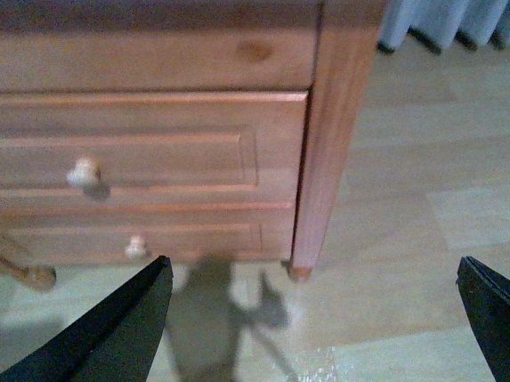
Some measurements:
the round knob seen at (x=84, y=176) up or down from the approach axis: down
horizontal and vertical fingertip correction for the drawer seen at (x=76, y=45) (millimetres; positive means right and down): (-130, -40)
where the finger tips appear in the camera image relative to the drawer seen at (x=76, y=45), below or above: below
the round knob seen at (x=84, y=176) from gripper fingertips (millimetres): 264
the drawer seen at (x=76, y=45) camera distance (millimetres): 204
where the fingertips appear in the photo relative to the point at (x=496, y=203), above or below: below
